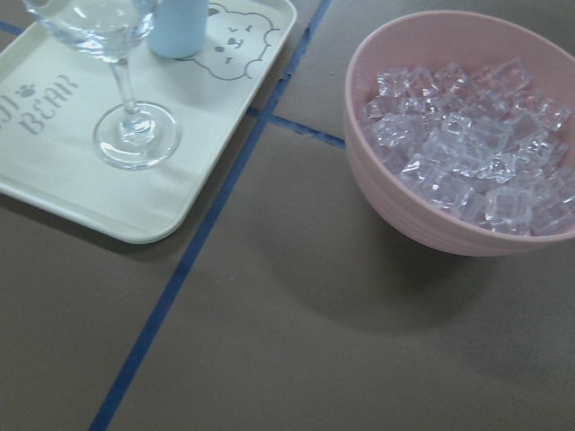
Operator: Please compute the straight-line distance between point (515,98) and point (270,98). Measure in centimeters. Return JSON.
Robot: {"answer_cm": 21}
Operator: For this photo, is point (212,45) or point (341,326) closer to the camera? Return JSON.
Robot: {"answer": "point (341,326)"}
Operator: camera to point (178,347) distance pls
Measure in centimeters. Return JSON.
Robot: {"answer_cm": 28}
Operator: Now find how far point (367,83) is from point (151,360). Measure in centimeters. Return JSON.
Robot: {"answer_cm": 26}
